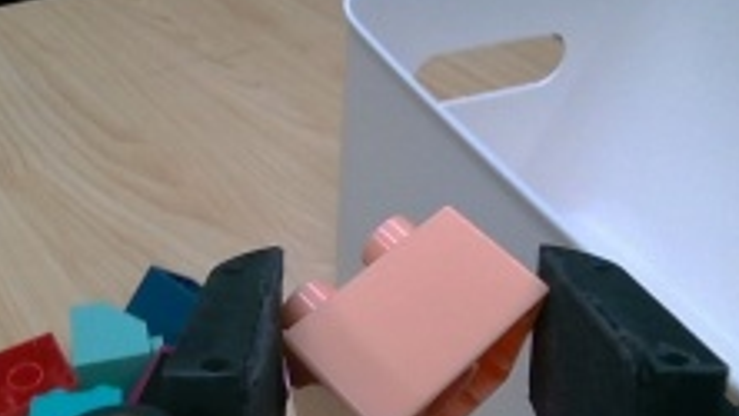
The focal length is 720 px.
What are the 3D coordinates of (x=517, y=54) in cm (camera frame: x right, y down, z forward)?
(11.3, -11.6, 56.6)

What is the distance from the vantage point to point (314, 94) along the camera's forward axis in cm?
49.2

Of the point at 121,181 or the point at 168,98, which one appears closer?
the point at 121,181

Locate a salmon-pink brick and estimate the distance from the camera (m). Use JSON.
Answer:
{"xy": [414, 337], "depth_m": 0.092}

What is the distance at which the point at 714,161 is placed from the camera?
33.3 centimetres

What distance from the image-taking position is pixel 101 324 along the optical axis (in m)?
0.279

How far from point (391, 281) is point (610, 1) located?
0.910ft

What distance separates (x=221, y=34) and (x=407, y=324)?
48.7 cm

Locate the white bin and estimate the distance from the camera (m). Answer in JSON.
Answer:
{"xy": [677, 154], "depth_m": 0.349}

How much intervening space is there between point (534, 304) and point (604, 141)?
294 millimetres

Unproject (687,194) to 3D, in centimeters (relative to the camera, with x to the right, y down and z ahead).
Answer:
(15.1, -0.6, 34.8)

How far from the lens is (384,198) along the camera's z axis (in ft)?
0.829

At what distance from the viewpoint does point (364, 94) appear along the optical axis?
243 millimetres

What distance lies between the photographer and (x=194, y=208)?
1.273 feet

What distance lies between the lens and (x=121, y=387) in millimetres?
272

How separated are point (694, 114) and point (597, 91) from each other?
45 mm

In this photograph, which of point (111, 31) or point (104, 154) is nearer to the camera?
point (104, 154)

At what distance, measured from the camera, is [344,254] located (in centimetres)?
31.0

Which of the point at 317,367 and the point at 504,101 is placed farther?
the point at 504,101
